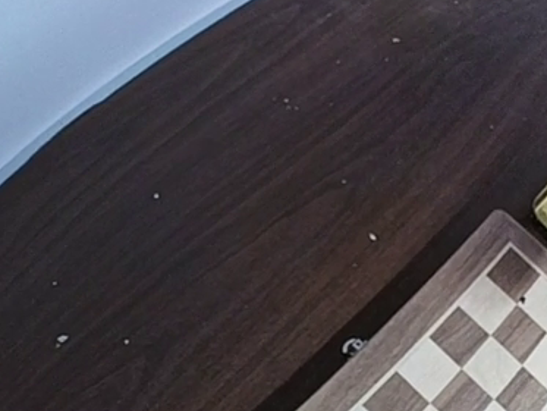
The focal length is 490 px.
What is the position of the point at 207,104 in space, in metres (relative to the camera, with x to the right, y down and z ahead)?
(-0.062, -0.093, 0.450)

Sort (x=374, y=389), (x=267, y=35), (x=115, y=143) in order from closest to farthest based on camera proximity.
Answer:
(x=374, y=389) < (x=115, y=143) < (x=267, y=35)

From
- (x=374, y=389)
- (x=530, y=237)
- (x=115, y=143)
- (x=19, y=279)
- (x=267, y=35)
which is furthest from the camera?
(x=267, y=35)

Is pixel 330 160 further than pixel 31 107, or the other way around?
pixel 31 107

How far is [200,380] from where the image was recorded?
1.068 feet

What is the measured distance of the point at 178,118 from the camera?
1.459 ft

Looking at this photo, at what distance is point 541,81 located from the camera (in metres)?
0.436

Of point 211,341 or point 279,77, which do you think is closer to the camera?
point 211,341

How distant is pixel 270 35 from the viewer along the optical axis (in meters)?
0.491

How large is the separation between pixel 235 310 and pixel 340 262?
0.085 metres

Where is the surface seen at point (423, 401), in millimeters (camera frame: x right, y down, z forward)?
(91, 120, 277)

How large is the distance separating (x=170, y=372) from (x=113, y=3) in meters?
0.343

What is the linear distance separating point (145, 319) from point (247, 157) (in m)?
0.156

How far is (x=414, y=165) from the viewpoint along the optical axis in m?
0.397

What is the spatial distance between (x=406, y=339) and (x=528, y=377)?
0.284 feet

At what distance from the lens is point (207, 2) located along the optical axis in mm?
526

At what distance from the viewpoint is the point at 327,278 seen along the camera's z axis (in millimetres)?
355

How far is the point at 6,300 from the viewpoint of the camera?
0.370 metres

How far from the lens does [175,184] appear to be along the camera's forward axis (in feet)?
1.340

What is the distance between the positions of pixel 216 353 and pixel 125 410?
0.079 meters

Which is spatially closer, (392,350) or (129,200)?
(392,350)

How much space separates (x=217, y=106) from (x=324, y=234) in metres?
0.163

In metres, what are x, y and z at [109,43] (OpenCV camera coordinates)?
(-0.169, -0.165, 0.470)
